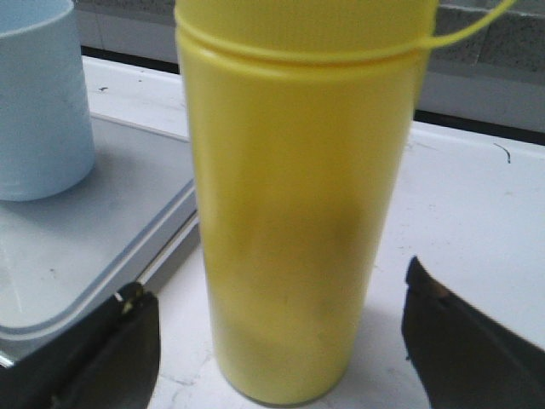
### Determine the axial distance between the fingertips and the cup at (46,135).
8.3 cm

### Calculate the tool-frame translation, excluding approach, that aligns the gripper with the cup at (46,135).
Left: 10.1 cm, up: 3.0 cm

